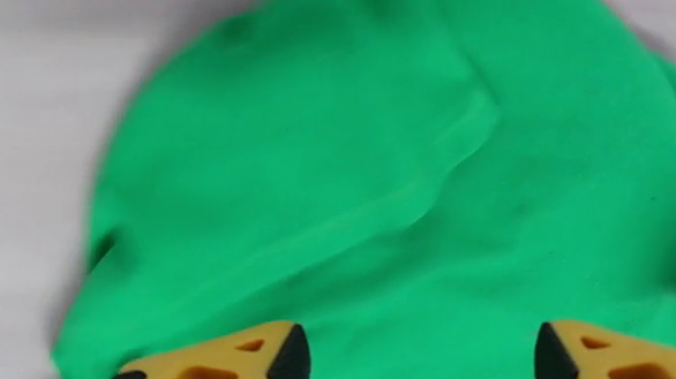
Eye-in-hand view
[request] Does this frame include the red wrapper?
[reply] No.
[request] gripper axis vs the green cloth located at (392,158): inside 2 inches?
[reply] Yes.
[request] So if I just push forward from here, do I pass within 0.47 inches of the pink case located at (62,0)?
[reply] No pink case in view, so I can't say.
